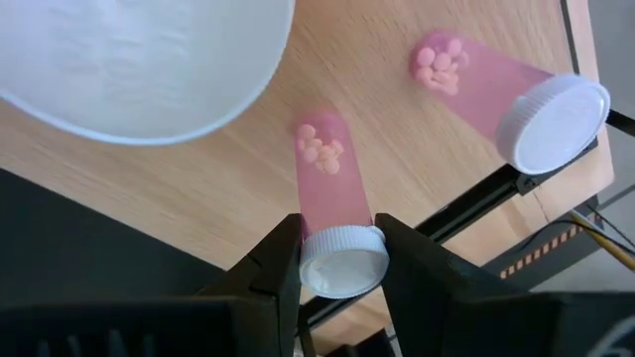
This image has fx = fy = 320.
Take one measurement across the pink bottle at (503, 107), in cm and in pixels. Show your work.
Physical size ≈ 6.2 cm
Edges: (415, 78), (592, 138)
Apparent size = sqrt((592 - 415)^2 + (138 - 78)^2) = 187 px
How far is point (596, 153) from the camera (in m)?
0.26
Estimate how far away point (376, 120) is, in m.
0.14
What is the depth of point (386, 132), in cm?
14.5
